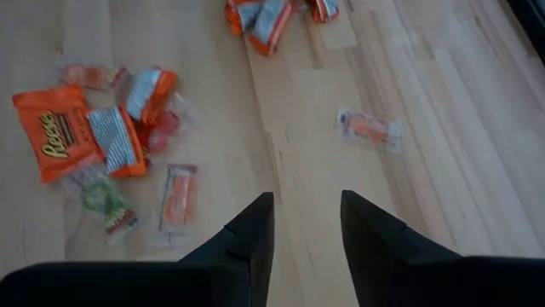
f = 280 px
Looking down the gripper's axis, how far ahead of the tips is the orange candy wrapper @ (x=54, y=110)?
Something like 14.7cm.

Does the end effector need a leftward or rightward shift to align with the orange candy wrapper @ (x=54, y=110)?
Going by the photo, left.

